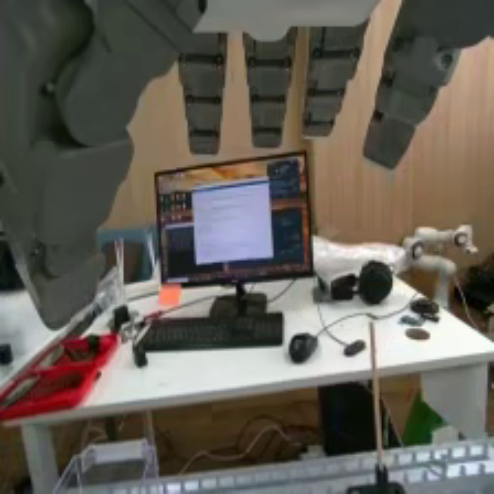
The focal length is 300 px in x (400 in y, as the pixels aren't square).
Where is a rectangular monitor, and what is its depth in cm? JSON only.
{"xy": [248, 219], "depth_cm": 106.3}
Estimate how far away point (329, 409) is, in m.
0.952
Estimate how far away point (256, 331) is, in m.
0.908
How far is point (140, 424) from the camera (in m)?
1.752
